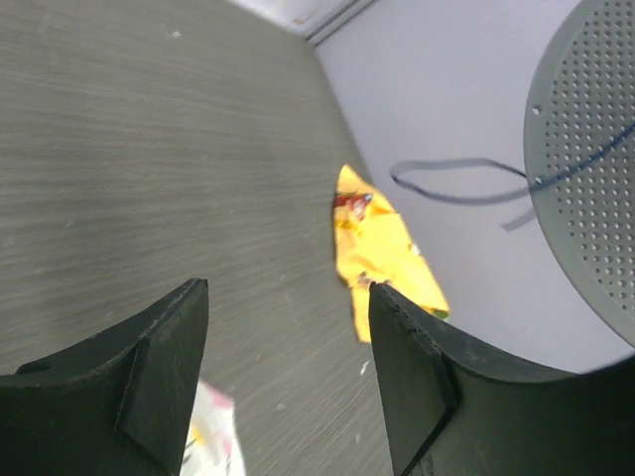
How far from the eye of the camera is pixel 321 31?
840 mm

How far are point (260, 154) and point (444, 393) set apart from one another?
19.20 inches

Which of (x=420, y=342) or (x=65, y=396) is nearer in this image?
(x=65, y=396)

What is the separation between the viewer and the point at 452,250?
2.561 ft

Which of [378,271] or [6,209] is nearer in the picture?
[6,209]

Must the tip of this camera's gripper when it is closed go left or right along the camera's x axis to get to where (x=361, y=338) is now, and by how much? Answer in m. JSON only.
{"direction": "right", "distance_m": 0.067}

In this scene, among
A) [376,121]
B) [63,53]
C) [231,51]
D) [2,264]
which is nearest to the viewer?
[2,264]

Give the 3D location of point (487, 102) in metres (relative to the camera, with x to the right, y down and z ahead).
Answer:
(0.282, -0.225, 0.726)

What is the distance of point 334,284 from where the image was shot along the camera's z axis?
556 millimetres

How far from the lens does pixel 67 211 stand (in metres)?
0.30

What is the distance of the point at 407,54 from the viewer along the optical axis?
2.564 ft

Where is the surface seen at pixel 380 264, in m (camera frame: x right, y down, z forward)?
(0.091, 0.038, 0.631)

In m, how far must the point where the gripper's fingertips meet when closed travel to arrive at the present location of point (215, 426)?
0.18

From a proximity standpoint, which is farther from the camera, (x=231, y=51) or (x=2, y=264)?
(x=231, y=51)

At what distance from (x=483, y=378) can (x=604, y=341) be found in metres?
0.77

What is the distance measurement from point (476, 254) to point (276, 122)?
0.42 metres

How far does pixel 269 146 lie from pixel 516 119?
0.42 m

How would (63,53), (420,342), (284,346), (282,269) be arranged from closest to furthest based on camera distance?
(420,342), (63,53), (284,346), (282,269)

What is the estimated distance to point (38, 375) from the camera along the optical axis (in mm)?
68

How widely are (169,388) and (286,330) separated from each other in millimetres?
347

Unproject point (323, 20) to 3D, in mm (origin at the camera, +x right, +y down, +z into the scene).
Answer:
(12, -420, 827)

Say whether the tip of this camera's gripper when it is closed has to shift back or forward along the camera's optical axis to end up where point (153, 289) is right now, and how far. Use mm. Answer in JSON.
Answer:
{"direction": "forward", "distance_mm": 184}

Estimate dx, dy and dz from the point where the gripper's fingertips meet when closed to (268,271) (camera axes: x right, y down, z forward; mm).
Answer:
(-42, 17, 308)

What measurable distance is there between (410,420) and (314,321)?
39.4 centimetres

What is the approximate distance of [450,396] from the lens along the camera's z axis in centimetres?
7.3

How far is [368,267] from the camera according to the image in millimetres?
619

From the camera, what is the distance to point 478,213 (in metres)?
0.75
